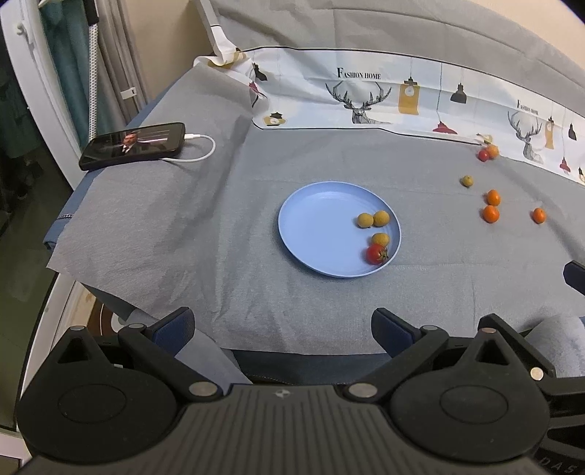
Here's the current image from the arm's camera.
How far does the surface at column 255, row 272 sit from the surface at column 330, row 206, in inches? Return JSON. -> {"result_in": 6.8}
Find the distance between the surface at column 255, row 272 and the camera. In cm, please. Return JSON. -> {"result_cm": 38.9}
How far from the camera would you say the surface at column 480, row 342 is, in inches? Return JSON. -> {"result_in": 2.8}
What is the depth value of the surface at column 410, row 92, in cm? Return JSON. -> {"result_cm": 62.6}
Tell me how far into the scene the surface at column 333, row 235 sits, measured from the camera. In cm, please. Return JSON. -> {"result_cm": 42.5}
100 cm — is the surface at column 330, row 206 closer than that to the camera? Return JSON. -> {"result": true}
